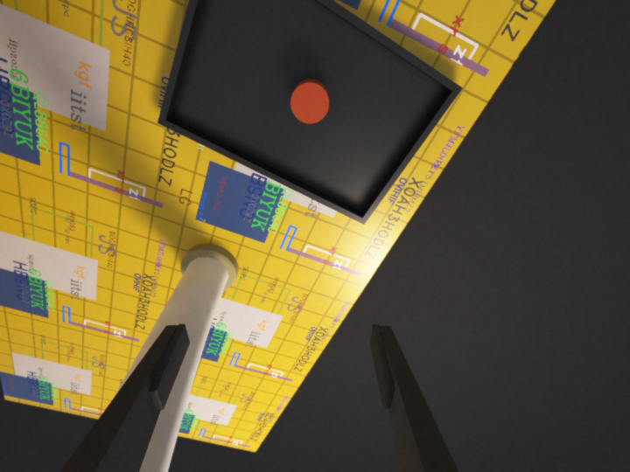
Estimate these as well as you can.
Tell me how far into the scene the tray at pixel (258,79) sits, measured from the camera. 0.373 m
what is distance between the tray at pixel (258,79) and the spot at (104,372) 0.702 m
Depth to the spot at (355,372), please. 1.656 m
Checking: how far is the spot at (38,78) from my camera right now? 0.379 m
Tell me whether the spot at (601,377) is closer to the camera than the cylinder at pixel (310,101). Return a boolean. false
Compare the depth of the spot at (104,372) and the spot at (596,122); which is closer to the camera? the spot at (104,372)
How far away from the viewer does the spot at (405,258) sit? 1.256 m
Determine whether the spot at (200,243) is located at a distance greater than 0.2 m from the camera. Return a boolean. true
